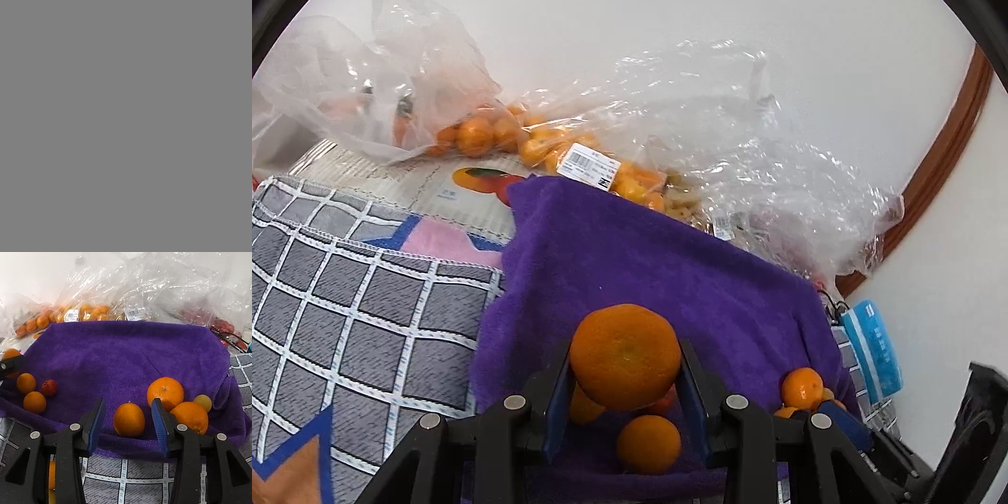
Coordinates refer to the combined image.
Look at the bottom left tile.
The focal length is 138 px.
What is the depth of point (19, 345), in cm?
28.6
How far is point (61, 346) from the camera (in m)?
0.25
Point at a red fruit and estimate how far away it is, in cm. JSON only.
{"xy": [49, 387], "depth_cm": 16.3}
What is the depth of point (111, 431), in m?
0.14
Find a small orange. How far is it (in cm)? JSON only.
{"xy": [129, 419], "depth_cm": 12.1}
